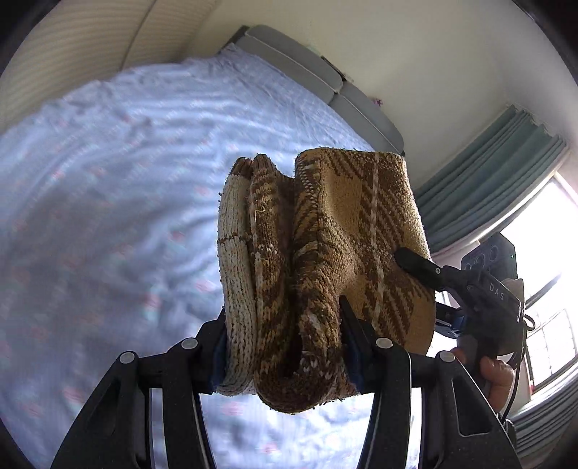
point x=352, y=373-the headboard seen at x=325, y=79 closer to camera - point x=352, y=373
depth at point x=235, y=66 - 959 mm
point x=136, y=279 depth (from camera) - 197 mm
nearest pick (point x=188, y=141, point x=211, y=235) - point x=211, y=235
